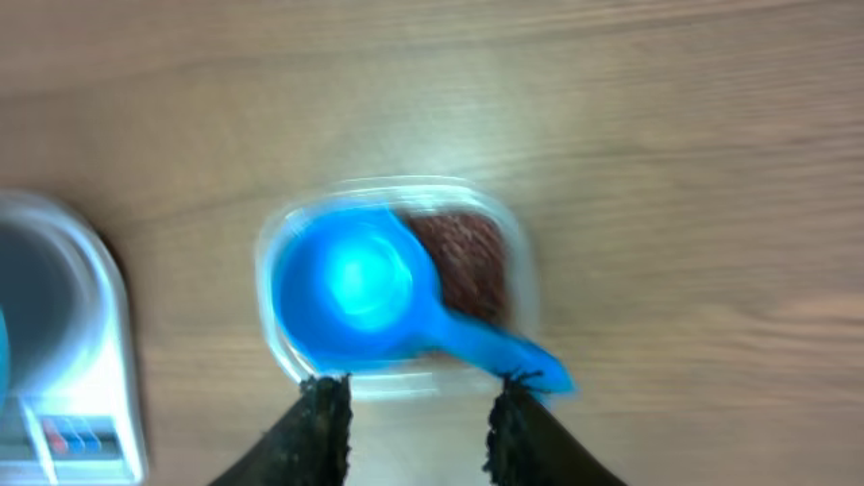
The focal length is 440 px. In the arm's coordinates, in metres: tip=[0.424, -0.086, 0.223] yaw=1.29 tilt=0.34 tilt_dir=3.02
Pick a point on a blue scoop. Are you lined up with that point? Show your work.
Blue scoop: at (361, 312)
Going straight down, the gripper lands at: (446, 269)
Gap right in the picture ≈ -0.053 m
Gap up in the picture ≈ -0.027 m
Picture right, in the arm's axes = (cos(yaw), sin(yaw)) = (cos(1.29), sin(1.29)) = (0.277, 0.961)
Picture up, in the arm's axes = (-sin(yaw), cos(yaw)) = (-0.961, 0.277)
Move = gap right · picture right + gap up · picture up = -0.053 · (0.277, 0.961) + (-0.027) · (-0.961, 0.277) = (0.011, -0.058) m
Target = tip + move = (0.424, -0.086) + (0.011, -0.058) = (0.435, -0.144) m
Length of the move = √(0.011² + (-0.058)²) = 0.059 m
Lined up (within 0.02 m)? 0.059 ≥ 0.02, so no
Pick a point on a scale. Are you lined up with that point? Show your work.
Scale: at (70, 417)
Going straight down, the gripper lands at: (446, 269)
Gap right in the picture ≈ -0.293 m
Gap up in the picture ≈ -0.126 m
Picture right, in the arm's axes = (cos(yaw), sin(yaw)) = (cos(1.29), sin(1.29)) = (0.277, 0.961)
Picture up, in the arm's axes = (-sin(yaw), cos(yaw)) = (-0.961, 0.277)
Move = gap right · picture right + gap up · picture up = -0.293 · (0.277, 0.961) + (-0.126) · (-0.961, 0.277) = (0.040, -0.316) m
Target = tip + move = (0.424, -0.086) + (0.040, -0.316) = (0.464, -0.402) m
Length of the move = √(0.040² + (-0.316)²) = 0.319 m
Lined up (within 0.02 m)? 0.319 ≥ 0.02, so no
